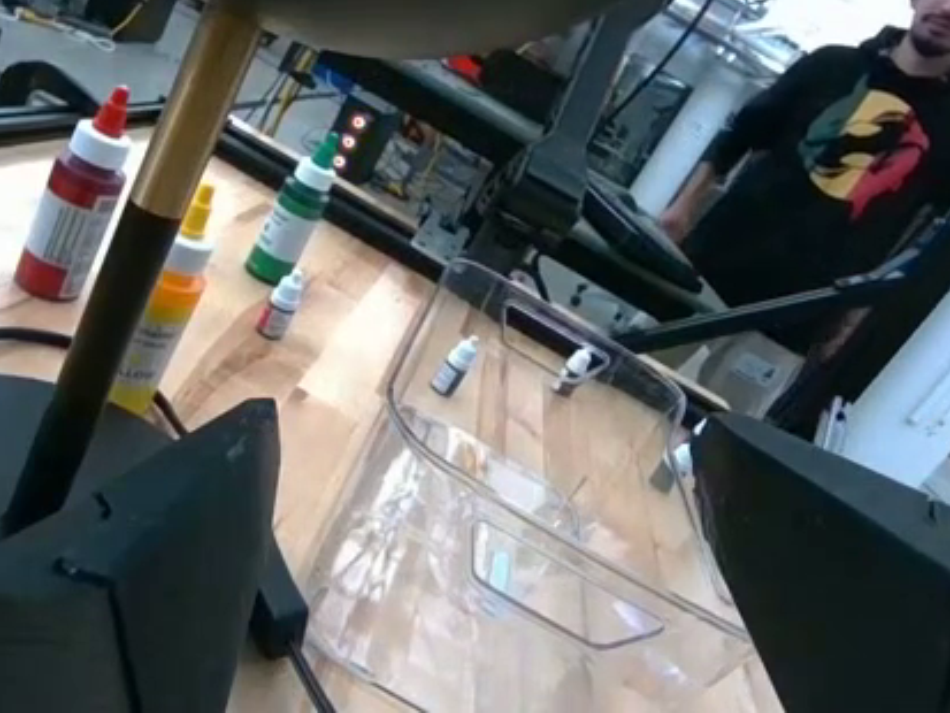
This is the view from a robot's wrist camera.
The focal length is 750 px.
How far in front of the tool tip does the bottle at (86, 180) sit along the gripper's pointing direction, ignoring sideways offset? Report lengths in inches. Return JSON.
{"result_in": 11.6}
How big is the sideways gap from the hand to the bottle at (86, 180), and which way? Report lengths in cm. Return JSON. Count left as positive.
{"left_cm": 19.2}
